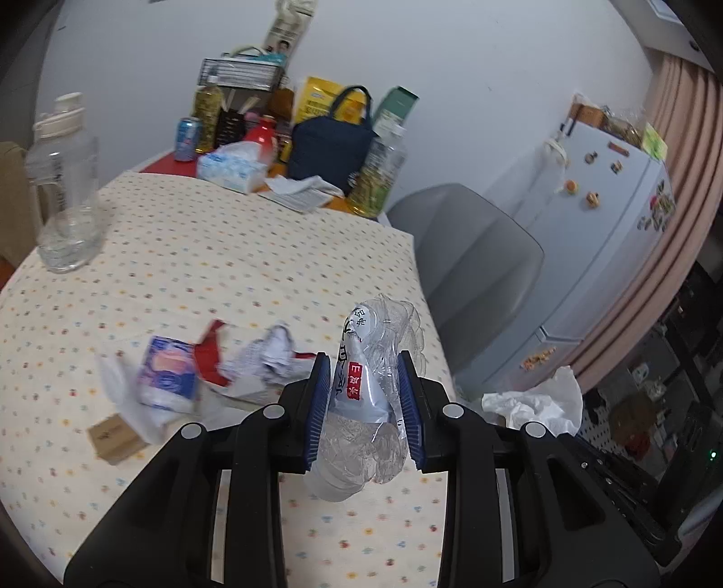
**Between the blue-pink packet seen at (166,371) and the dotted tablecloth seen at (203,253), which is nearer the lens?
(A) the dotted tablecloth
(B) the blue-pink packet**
(B) the blue-pink packet

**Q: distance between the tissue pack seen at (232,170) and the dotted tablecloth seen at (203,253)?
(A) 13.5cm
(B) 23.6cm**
(B) 23.6cm

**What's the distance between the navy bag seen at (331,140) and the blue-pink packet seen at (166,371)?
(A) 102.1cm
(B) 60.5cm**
(B) 60.5cm

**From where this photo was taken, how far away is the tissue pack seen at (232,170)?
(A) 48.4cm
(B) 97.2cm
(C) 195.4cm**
(A) 48.4cm

